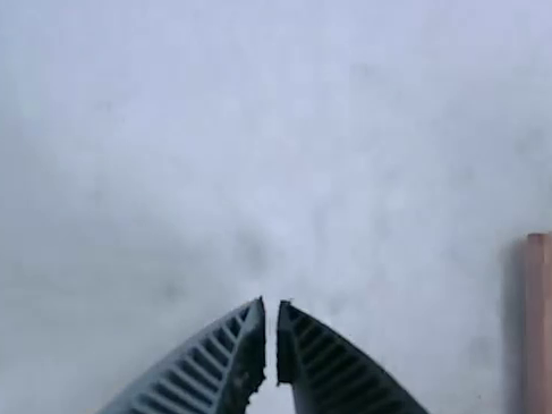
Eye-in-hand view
Taking depth into account, what's the distance between the spot at pixel (477, 2) and the spot at pixel (460, 8)? I need it in cm.

0.6

Is the spot at pixel (460, 8) out past 20 centimetres from the camera?

No

Give me the depth of the tray near (550, 352). I need it in cm.

14.3

Could you estimate how far the spot at pixel (51, 326) is from the camera? I need it in cm.

14.2

Tell me the distance from the camera to the spot at pixel (201, 132). I need it in cm.

14.6

If I'm looking through this camera, how far away is the spot at pixel (461, 135)? I need it in cm.

15.0

Estimate depth: the spot at pixel (478, 319). I need it in cm.

14.6

How much distance lies between the spot at pixel (201, 132) and the tray near (550, 352), point to point? I need it in cm.

11.8

